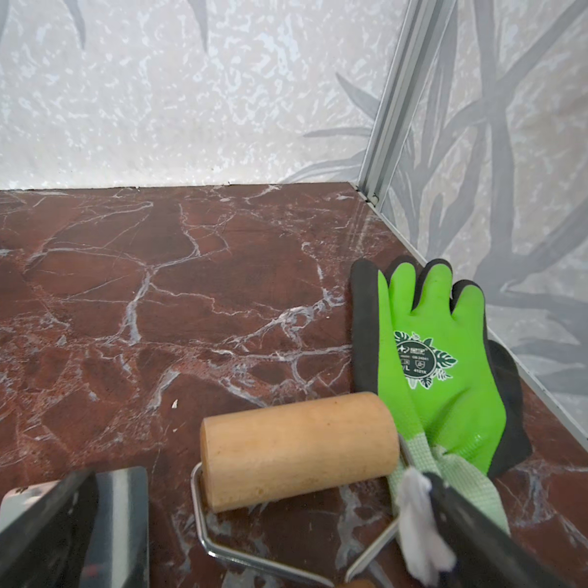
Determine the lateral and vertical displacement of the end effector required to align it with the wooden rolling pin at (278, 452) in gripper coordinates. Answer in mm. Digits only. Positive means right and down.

12, 39

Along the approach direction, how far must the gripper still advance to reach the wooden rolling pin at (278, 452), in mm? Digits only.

43

